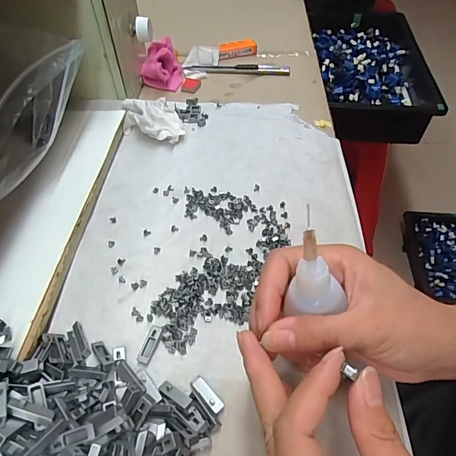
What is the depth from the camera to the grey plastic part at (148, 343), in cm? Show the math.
Edge pixels: (158, 326), (141, 364)
True size parallel to the image plane ≈ 2.7 cm
Size in pixels = sqrt((158 - 141)^2 + (364 - 326)^2) = 42 px
Focal length ≈ 390 px
Distance from the camera = focal length * true size / size in pixels = 390 * 2.7 / 42 = 25.1 cm
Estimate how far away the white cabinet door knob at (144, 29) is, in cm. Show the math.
Edge pixels: (142, 16), (144, 42)
True size parallel to the image plane ≈ 2.9 cm
Size in pixels = sqrt((144 - 142)^2 + (42 - 16)^2) = 26 px
Distance from the camera = focal length * true size / size in pixels = 390 * 2.9 / 26 = 43.5 cm
